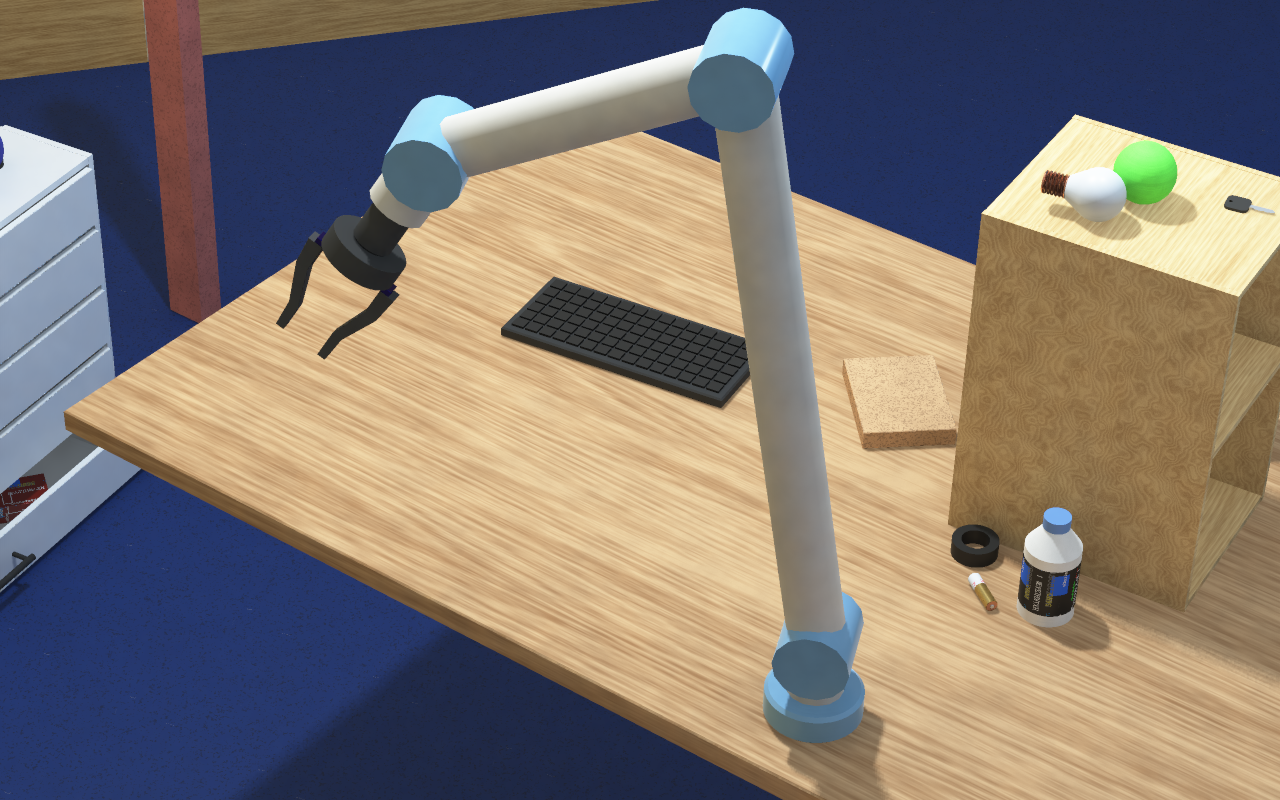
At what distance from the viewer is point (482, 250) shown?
147.31 inches

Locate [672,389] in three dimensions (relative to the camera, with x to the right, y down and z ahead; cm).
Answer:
(3.9, -1.2, 350.0)

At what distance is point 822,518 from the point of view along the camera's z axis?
288.8cm

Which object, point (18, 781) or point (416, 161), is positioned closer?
point (416, 161)

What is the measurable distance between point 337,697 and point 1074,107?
2188mm

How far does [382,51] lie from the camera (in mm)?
5913

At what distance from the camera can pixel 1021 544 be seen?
3272mm

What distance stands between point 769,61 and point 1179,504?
0.813 metres

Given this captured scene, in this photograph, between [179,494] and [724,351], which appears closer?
[724,351]

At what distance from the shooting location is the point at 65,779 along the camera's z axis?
421.1 centimetres

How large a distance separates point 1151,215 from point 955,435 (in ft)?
1.494

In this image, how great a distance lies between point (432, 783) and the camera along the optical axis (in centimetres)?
422.2

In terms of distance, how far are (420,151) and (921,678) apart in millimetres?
801

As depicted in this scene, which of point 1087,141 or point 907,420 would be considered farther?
point 907,420

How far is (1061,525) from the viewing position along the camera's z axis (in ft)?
10.210

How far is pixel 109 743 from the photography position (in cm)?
427.3

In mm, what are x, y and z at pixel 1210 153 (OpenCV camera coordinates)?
(1099, -475, 5669)
